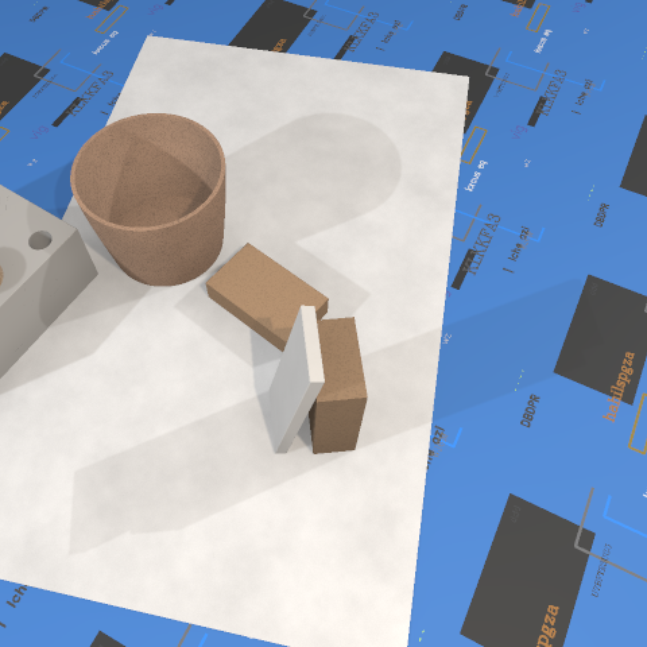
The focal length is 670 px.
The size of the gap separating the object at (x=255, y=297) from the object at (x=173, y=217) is 0.7 inches.
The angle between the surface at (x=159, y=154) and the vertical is 6°.
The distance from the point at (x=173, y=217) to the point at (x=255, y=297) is 5.6 inches.
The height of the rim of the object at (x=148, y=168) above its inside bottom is 3.9 inches.
